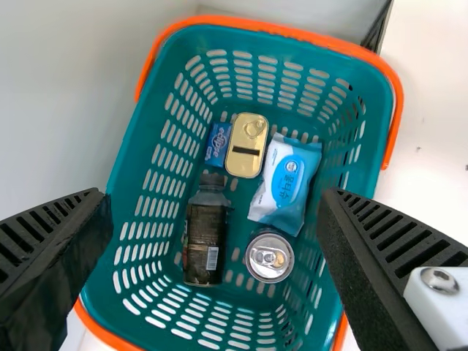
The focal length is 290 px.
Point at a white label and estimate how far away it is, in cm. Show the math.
Position in the image: (212, 261)
Endpoints: (211, 269), (213, 246)
Size in pixels = √((213 − 211)² + (269 − 246)²) = 23 px
Real size ≈ 3.3 cm
Distance from the camera = focal length × real size ÷ size in pixels = 290 × 3.3 ÷ 23 = 41.6 cm
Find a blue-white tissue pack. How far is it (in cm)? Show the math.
Position in the image: (291, 160)
Endpoints: (262, 177), (308, 190)
Size in pixels = √((308 − 262)² + (190 − 177)²) = 48 px
Real size ≈ 6.9 cm
Distance from the camera = focal length × real size ÷ size in pixels = 290 × 6.9 ÷ 48 = 41.7 cm
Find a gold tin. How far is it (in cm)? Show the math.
Position in the image: (249, 133)
Endpoints: (240, 176), (253, 113)
Size in pixels = √((253 − 240)² + (176 − 113)²) = 64 px
Real size ≈ 10.1 cm
Distance from the camera = focal length × real size ÷ size in pixels = 290 × 10.1 ÷ 64 = 45.8 cm
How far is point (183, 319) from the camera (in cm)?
36.6
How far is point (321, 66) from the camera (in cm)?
34.5
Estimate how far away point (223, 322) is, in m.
0.380
